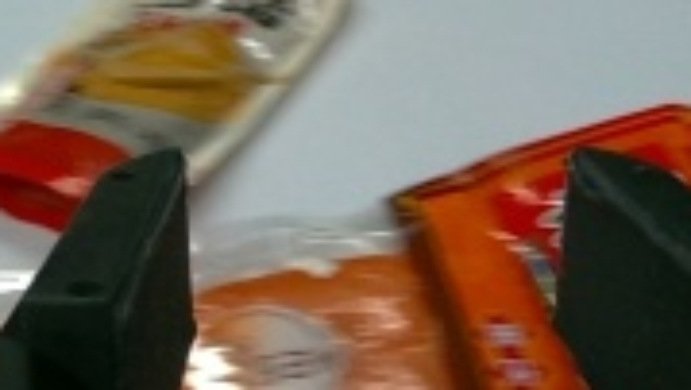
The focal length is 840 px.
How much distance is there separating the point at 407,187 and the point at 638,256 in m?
0.15

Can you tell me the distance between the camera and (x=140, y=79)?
256 millimetres

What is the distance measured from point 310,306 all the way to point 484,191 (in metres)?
0.06

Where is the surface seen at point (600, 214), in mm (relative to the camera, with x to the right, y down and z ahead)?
(27, 2, 93)

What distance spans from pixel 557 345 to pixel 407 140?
9.0cm

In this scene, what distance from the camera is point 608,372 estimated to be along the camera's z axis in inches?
3.62

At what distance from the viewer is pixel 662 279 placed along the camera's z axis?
80 millimetres

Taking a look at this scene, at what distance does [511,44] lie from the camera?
0.29 metres

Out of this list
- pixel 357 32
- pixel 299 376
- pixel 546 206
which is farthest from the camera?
pixel 357 32

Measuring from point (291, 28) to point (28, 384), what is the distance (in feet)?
0.75

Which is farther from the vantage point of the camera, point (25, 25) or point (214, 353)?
point (25, 25)

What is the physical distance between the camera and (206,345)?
185 millimetres

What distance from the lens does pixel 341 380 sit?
0.583 feet

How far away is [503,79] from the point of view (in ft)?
0.90

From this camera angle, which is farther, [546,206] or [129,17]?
[129,17]

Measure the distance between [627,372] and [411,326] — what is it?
102mm

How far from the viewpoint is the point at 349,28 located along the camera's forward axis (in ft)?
0.98

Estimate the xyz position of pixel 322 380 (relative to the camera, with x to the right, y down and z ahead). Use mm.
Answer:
(-5, 39, 178)

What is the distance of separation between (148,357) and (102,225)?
14 mm

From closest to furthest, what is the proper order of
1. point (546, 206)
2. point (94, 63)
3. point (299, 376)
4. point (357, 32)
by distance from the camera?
1. point (299, 376)
2. point (546, 206)
3. point (94, 63)
4. point (357, 32)

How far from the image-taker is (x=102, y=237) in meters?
0.08

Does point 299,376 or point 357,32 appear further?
point 357,32

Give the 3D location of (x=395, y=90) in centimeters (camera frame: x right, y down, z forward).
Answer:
(1.6, -3.4, 27.4)
